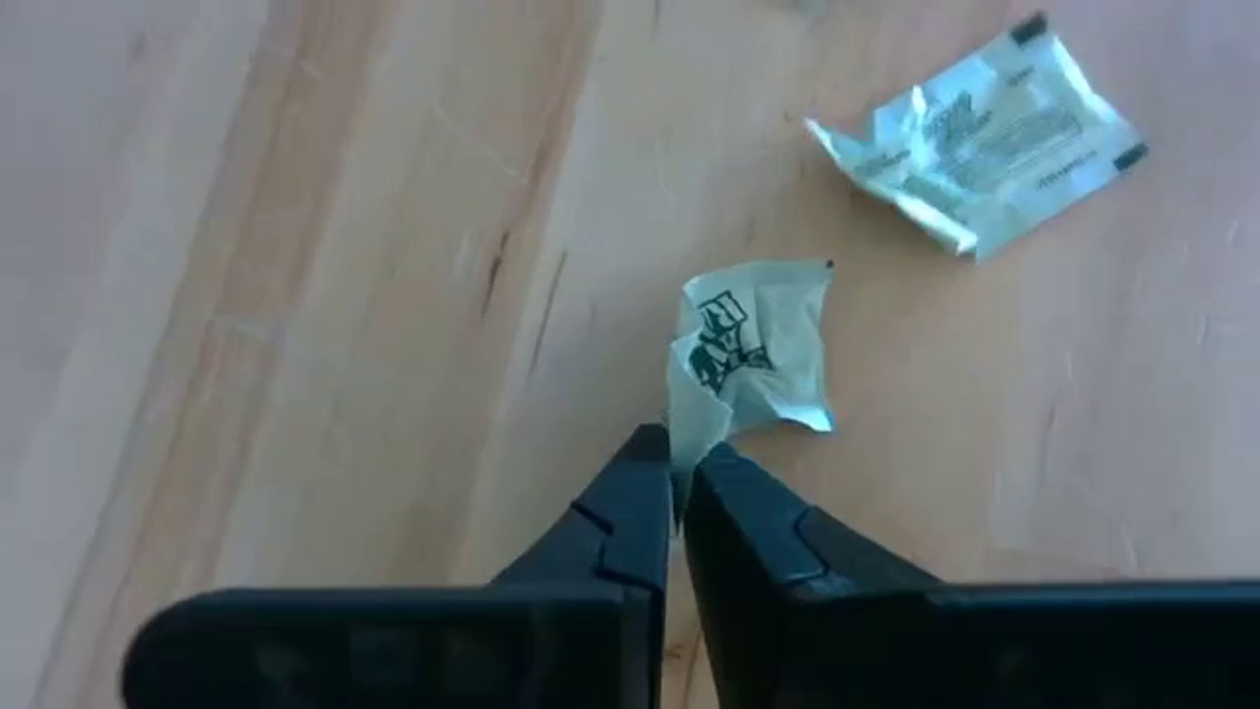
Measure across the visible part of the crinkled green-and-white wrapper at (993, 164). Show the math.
Actual span ≈ 3.4 cm
Opposite edges: (939, 75), (1031, 226)
Apparent span = √((1031 - 939)² + (226 - 75)²) = 177 px
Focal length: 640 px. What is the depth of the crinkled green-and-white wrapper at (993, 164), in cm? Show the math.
Distance from the camera = focal length × actual span / apparent span = 640 × 3.4 / 177 = 12.3 cm
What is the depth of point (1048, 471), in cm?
11.0
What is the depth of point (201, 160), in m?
0.131
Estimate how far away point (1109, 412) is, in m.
0.111
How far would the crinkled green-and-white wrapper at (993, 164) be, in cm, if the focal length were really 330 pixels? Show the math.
Distance from the camera = focal length × actual span / apparent span = 330 × 3.4 / 177 = 6.3 cm
